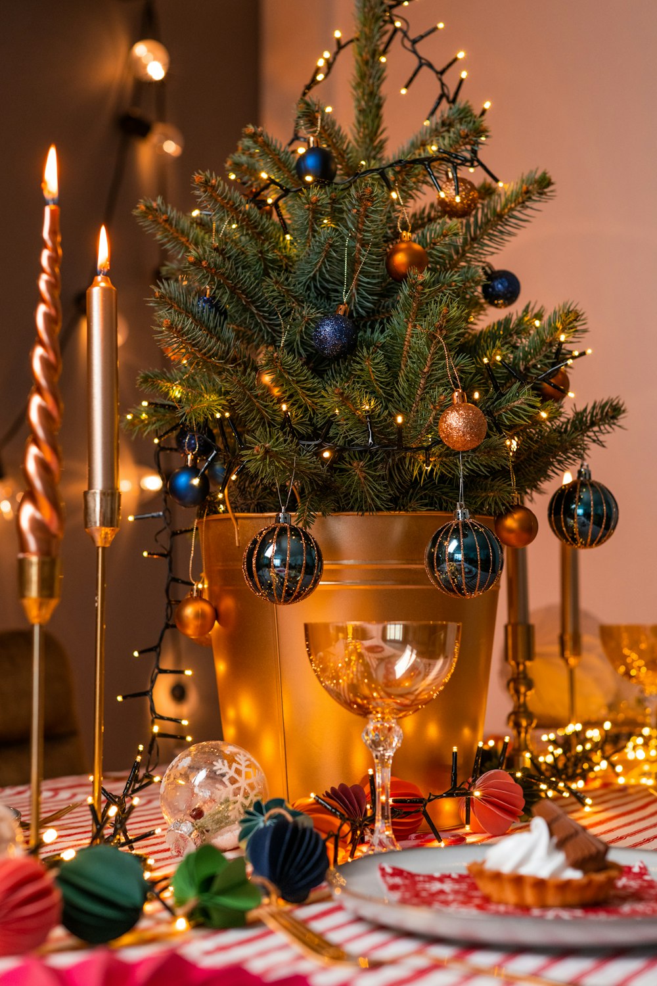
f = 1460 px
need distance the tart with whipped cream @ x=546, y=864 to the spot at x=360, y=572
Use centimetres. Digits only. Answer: 35.5
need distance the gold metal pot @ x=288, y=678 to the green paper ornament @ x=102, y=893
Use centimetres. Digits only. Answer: 34.1
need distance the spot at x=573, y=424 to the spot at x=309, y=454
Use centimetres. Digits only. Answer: 26.0
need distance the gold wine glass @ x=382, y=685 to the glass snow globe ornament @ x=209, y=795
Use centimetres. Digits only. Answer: 15.6
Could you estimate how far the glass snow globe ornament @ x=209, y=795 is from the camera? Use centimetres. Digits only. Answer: 101.0
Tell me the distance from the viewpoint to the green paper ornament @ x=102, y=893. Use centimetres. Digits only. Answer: 79.0
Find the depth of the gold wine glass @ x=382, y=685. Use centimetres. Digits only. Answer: 95.2
